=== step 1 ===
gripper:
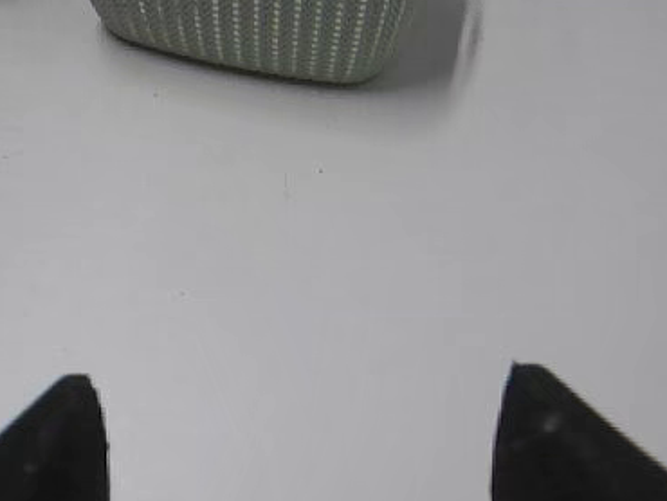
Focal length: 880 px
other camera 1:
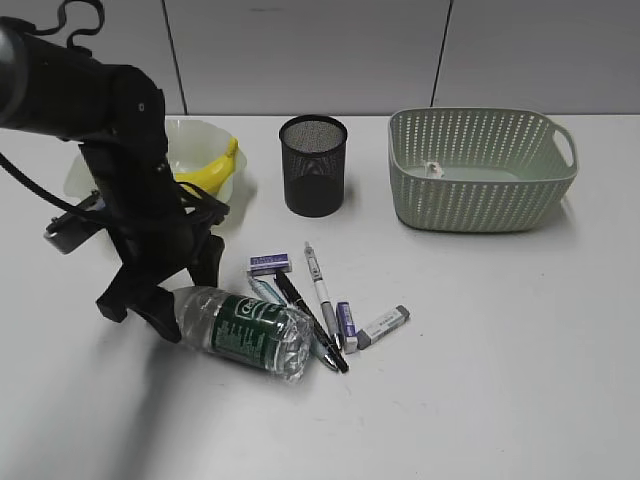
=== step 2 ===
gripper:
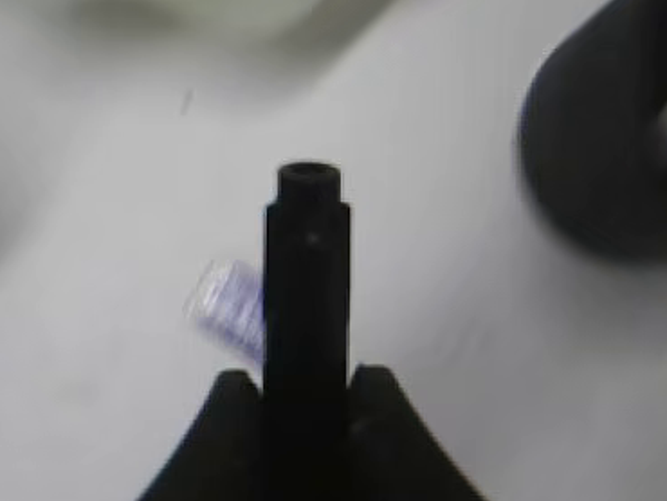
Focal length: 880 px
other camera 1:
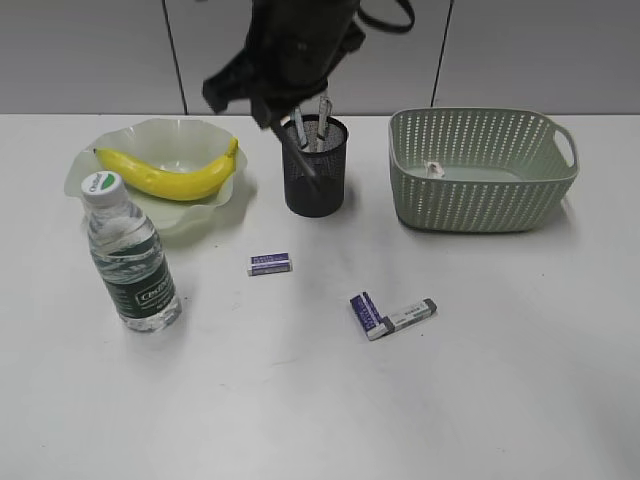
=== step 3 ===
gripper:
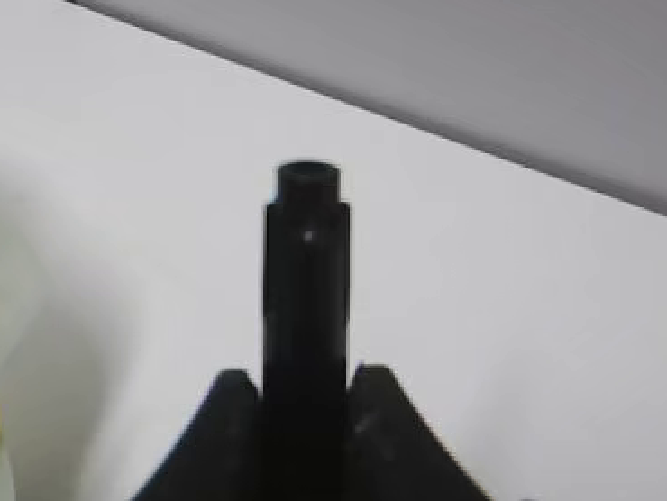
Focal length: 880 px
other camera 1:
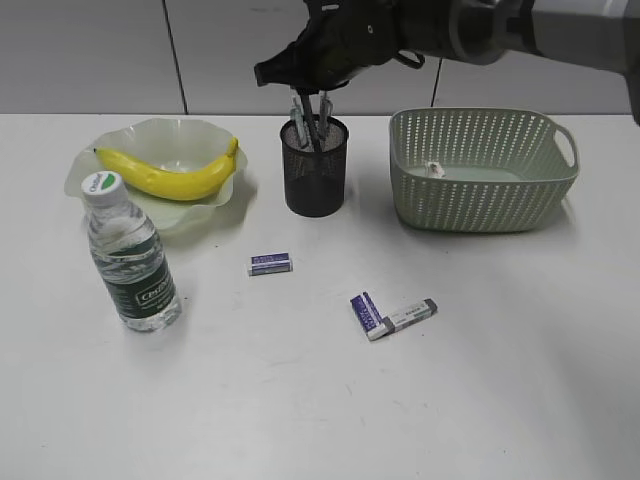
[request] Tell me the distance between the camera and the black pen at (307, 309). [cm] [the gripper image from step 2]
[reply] 10.2 centimeters
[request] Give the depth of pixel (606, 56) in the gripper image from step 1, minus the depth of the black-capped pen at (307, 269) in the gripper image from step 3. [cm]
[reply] 44.1 centimeters
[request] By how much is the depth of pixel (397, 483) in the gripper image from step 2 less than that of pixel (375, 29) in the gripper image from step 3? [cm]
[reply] 21.0 centimeters
